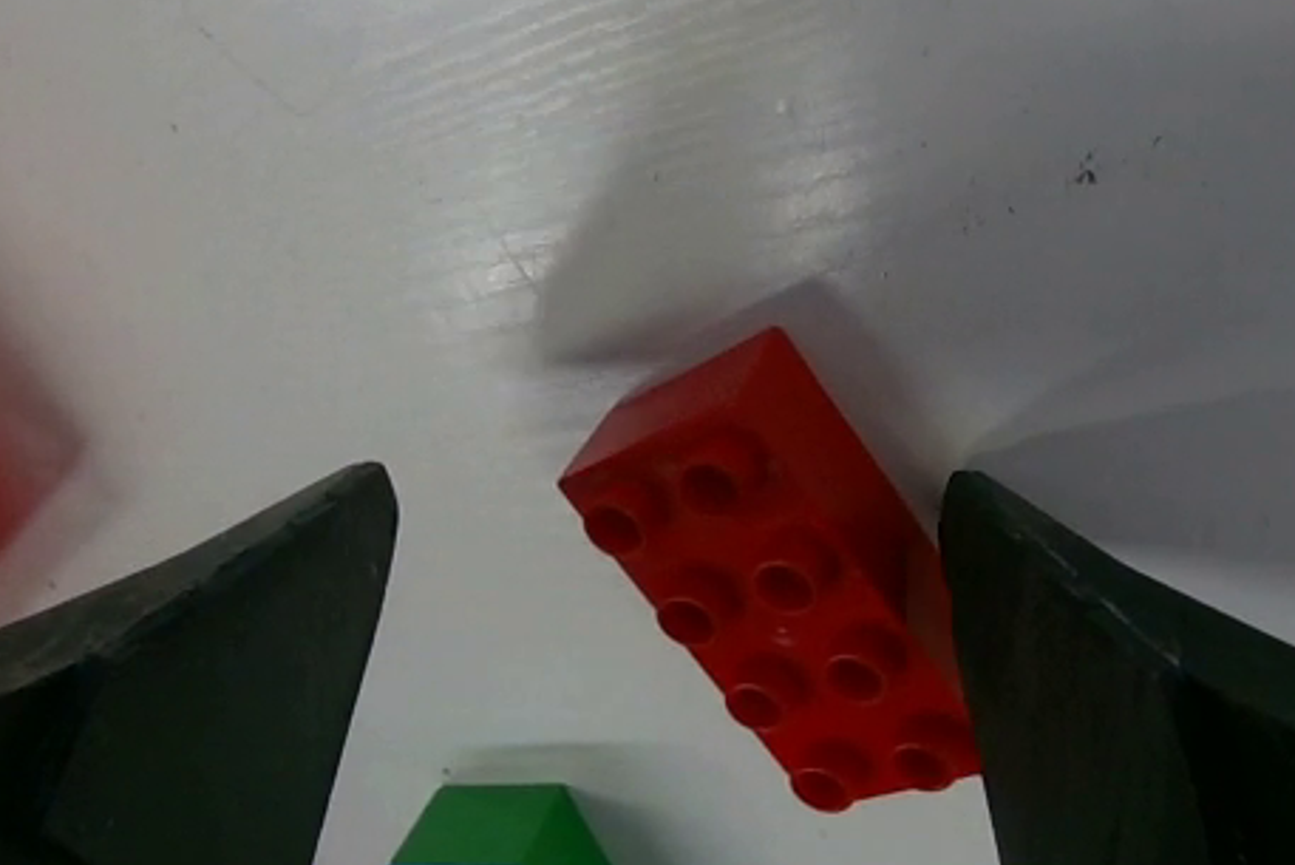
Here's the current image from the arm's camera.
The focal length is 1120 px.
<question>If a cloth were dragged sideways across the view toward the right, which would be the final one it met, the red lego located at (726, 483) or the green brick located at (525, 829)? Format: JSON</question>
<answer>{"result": "the red lego"}</answer>
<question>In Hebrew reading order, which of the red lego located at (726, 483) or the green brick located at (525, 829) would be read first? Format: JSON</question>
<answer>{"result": "the red lego"}</answer>
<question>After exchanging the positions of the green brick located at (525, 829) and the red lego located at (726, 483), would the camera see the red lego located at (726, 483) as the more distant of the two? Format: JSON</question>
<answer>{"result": "yes"}</answer>
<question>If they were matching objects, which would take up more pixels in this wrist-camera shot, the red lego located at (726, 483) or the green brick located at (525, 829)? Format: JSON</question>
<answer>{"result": "the red lego"}</answer>
